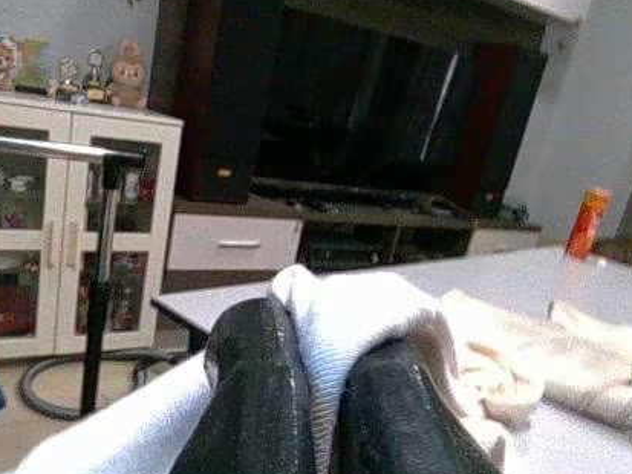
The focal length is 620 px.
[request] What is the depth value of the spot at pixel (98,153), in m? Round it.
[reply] Approximately 0.77 metres
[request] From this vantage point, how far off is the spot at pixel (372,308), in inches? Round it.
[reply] Approximately 3 inches
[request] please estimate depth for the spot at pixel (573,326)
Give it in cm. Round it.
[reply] Approximately 108 centimetres
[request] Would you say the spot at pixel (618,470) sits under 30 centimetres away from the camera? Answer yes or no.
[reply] No
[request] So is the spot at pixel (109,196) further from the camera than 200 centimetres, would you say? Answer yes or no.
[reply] No
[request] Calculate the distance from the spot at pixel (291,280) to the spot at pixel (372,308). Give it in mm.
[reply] Approximately 16 millimetres
